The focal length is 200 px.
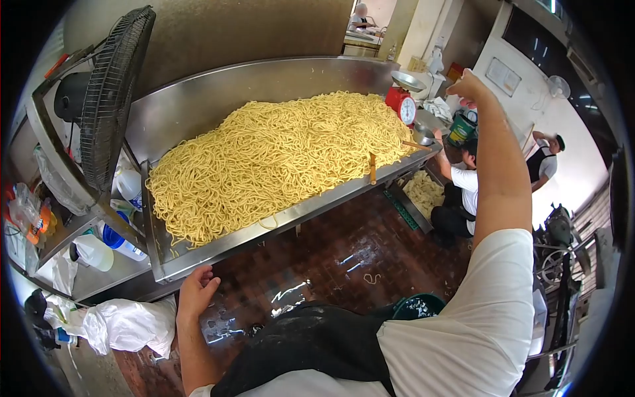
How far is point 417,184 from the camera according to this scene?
6.080 ft

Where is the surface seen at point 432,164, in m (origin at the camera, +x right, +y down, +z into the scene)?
(1.489, -0.474, 2.266)

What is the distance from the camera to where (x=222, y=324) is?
3.531ft

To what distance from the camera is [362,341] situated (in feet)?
0.739

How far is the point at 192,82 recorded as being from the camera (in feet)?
2.345

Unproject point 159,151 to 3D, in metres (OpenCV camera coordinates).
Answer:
(-0.768, -0.244, 0.763)

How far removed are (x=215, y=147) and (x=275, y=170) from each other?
25.7cm

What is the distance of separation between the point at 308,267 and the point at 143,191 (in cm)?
116.1

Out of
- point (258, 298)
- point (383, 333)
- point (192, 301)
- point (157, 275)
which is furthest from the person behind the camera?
point (258, 298)

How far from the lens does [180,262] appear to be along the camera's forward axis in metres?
0.549

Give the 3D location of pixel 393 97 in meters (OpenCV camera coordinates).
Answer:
(0.516, -0.692, 1.161)

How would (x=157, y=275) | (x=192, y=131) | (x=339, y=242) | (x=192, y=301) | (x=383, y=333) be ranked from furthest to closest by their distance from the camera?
(x=339, y=242) → (x=192, y=131) → (x=157, y=275) → (x=192, y=301) → (x=383, y=333)

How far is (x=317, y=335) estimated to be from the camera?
27.3 cm

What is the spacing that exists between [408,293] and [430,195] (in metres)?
0.985

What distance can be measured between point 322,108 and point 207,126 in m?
0.588

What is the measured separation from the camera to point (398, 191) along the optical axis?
1.883 m

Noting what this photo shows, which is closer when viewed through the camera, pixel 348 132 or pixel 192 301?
pixel 192 301

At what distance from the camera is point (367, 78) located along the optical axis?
45.78 inches

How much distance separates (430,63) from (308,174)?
1.723m

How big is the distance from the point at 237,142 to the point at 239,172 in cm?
12.9

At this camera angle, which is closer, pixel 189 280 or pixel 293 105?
pixel 189 280

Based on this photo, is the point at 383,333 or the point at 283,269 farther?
the point at 283,269

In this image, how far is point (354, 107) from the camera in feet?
3.426
